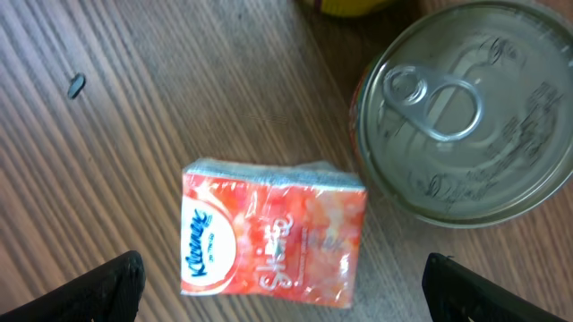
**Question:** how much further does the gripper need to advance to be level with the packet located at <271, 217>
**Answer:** Approximately 0.023 meters.

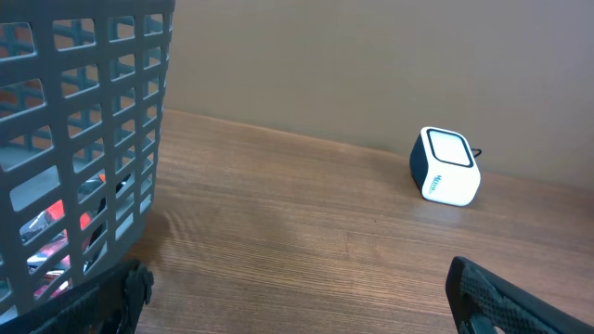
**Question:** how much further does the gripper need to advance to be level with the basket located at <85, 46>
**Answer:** Approximately 0.093 meters.

